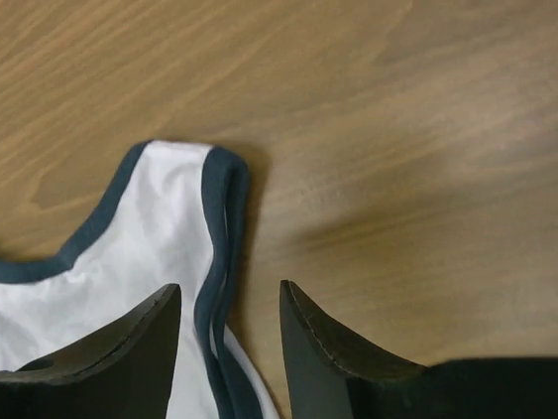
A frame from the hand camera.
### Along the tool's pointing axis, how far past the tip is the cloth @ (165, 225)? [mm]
73

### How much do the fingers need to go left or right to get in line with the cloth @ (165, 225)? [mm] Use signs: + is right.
-40

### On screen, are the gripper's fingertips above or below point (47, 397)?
above

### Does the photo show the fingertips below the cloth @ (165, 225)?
yes

